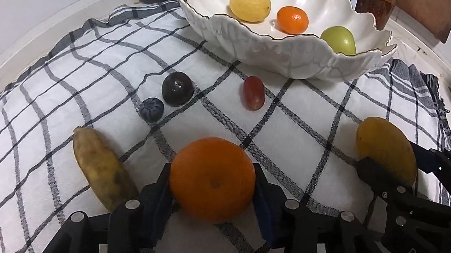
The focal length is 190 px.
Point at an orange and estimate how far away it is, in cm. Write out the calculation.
Location: (213, 175)
Edges: (180, 204), (246, 154)
Apparent size = √((246 - 180)² + (204 - 154)²) = 83 px
Real size ≈ 4.3 cm
Depth = focal length · real size / apparent size = 190 · 4.3 / 83 = 9.8 cm
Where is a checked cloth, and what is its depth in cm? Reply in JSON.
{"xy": [304, 121], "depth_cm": 15.7}
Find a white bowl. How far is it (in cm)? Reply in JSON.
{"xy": [304, 55], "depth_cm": 12.6}
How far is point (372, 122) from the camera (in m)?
0.115
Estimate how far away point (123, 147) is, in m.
0.144
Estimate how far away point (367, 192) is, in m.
0.111
